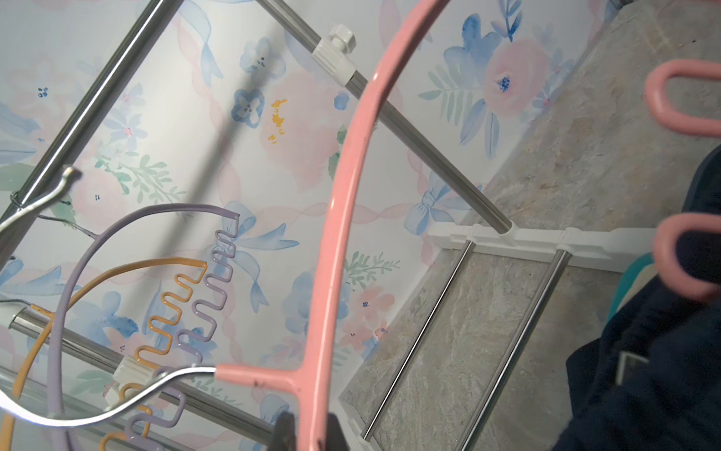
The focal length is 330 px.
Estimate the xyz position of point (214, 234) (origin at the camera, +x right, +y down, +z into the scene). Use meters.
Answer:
(-0.272, 0.016, 0.580)

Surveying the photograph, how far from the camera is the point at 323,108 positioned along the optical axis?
1.997 feet

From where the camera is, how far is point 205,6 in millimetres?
520

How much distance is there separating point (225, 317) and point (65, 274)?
0.925 ft

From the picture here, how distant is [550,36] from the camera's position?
0.72 metres

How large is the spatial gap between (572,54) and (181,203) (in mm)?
809

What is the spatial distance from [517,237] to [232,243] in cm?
47.2

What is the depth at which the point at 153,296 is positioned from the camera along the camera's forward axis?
1.838 feet

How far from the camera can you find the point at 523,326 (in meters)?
0.45

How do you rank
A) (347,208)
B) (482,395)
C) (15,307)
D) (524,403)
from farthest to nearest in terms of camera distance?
(482,395) > (524,403) > (15,307) > (347,208)

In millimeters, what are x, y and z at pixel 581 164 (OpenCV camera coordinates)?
(335, -87, 569)

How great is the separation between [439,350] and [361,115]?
0.53m

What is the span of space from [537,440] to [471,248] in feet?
0.94

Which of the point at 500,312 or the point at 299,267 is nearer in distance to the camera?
the point at 500,312

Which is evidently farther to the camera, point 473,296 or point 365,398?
point 365,398

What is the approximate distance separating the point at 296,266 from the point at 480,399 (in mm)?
367

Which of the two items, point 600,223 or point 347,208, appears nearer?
point 347,208

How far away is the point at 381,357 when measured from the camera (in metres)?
0.66

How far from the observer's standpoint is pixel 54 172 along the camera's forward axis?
27.8 cm

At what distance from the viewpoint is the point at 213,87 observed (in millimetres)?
542

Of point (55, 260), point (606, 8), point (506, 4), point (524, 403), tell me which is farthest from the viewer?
point (606, 8)

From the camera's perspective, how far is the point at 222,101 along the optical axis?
0.55m

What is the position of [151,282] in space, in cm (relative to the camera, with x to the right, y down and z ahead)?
(-38.4, 9.8, 55.5)
